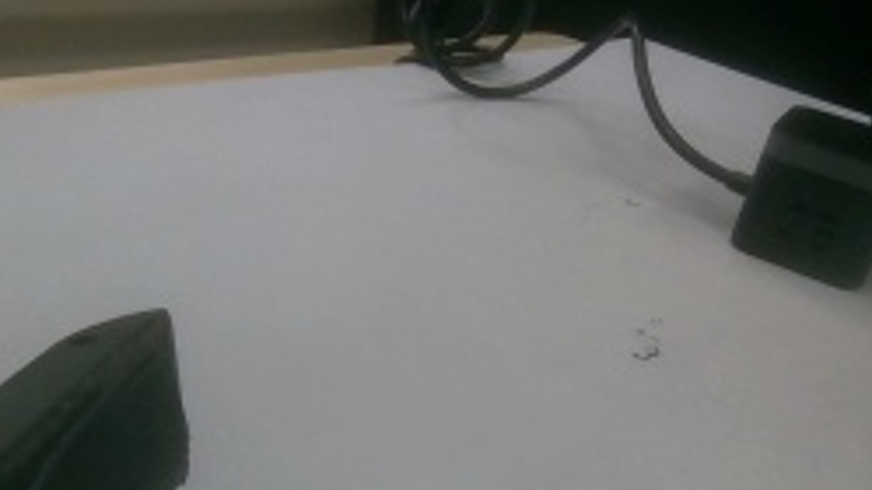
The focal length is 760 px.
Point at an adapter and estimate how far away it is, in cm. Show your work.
Location: (828, 194)
Endpoints: (799, 270), (855, 119)
Apparent size = √((855 - 799)² + (270 - 119)²) = 161 px
Real size ≈ 7.0 cm
Distance from the camera = focal length × real size / apparent size = 760 × 7.0 / 161 = 33.0 cm
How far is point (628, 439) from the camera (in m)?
0.227
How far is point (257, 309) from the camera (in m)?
0.255
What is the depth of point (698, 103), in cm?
54.2
